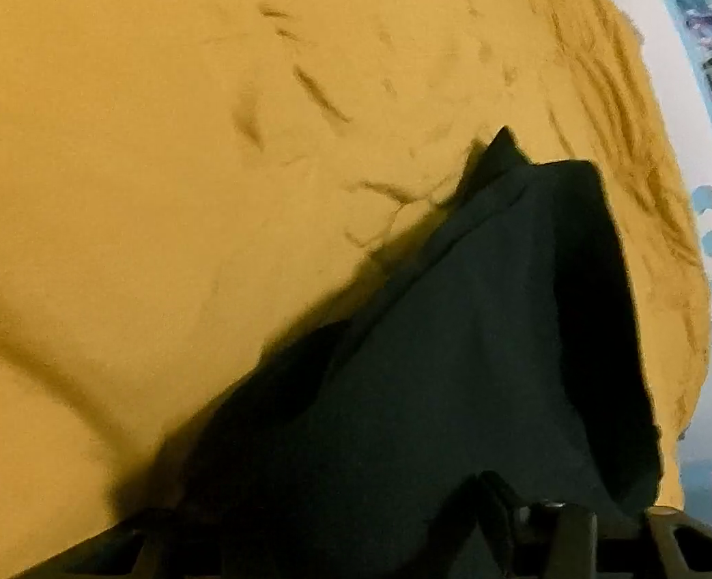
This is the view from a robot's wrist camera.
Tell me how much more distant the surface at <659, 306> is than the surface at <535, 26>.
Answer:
0.45 meters
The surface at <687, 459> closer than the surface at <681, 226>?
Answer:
no
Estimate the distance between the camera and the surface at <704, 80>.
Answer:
1.41 meters
